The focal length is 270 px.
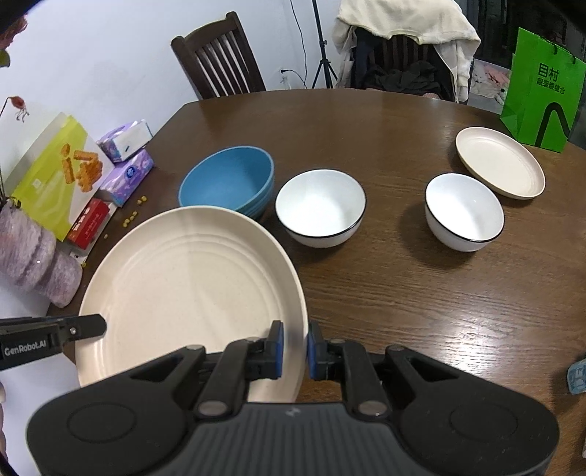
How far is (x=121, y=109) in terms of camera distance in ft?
1.780

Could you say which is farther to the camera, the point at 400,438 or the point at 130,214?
the point at 130,214

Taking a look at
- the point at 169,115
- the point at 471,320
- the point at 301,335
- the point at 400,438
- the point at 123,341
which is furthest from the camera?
the point at 169,115

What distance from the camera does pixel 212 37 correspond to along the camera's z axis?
2.394ft

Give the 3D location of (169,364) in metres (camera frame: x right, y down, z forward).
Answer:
(-0.041, 0.033, 0.079)

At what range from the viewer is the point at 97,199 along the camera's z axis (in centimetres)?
46.4

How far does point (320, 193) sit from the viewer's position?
383 millimetres

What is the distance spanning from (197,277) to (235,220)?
5.0 cm

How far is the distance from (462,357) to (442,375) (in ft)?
0.866

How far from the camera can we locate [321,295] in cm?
34.2

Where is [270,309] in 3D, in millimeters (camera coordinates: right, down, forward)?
(-15, 29, 167)

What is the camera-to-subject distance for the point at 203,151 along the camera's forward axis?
22.08 inches

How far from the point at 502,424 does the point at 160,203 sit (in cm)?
58.5

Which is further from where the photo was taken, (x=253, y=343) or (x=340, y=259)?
(x=340, y=259)

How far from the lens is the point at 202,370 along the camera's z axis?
84 mm

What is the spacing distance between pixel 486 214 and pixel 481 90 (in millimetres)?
2753

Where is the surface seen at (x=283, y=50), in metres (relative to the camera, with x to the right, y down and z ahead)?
(-0.074, -1.357, 1.336)

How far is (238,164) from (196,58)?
0.649 meters

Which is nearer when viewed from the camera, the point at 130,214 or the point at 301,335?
the point at 301,335

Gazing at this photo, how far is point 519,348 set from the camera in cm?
25.1

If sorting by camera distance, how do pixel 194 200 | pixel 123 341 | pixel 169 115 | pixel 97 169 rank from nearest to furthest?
pixel 123 341 < pixel 194 200 < pixel 97 169 < pixel 169 115

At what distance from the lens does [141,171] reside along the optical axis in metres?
0.543

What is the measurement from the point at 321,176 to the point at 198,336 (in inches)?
11.02
